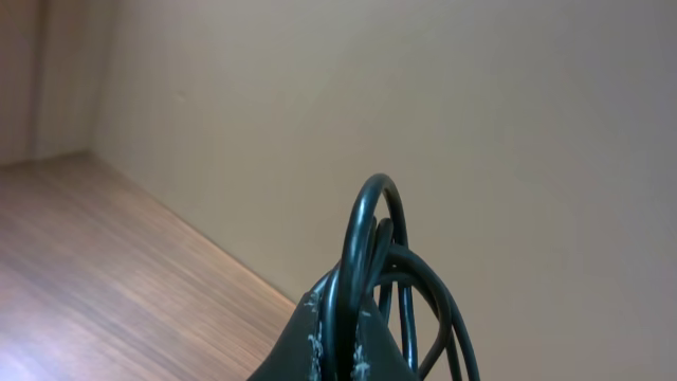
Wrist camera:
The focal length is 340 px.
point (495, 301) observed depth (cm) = 56
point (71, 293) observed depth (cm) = 50
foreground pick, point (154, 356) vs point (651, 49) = point (651, 49)
